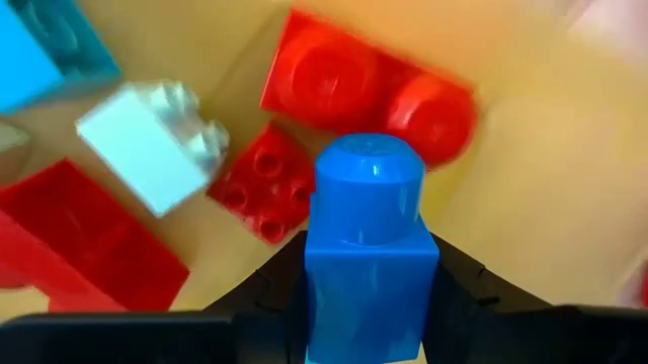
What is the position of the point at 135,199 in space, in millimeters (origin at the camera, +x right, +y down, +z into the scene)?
(-75, 6, 128)

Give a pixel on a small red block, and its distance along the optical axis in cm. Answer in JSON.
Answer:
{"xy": [265, 182], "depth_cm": 10.5}

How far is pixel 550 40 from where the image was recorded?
0.121m

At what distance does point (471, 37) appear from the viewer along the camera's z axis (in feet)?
0.386

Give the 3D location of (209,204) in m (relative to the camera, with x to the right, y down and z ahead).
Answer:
(-0.047, 0.008, 0.131)

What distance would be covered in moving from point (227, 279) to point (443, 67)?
0.125 metres

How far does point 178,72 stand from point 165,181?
1.74 inches

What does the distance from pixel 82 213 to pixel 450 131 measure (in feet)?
0.405

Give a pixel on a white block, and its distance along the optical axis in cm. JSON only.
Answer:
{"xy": [153, 143], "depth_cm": 8.8}

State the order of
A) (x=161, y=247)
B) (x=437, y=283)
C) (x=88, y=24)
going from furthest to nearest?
(x=161, y=247)
(x=88, y=24)
(x=437, y=283)

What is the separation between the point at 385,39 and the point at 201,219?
0.099 m

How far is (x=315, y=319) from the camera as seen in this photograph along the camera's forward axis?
0.079m

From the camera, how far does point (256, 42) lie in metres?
0.112

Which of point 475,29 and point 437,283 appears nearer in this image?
point 437,283

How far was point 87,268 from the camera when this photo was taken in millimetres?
103

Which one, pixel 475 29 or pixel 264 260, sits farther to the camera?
pixel 264 260

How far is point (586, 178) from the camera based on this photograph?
0.144 metres

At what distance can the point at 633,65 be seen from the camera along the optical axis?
0.127 meters

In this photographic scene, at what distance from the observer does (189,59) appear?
11.2cm

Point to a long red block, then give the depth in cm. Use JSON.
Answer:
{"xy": [370, 85], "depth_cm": 8.7}

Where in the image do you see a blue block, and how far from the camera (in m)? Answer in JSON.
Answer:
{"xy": [370, 243], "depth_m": 0.074}
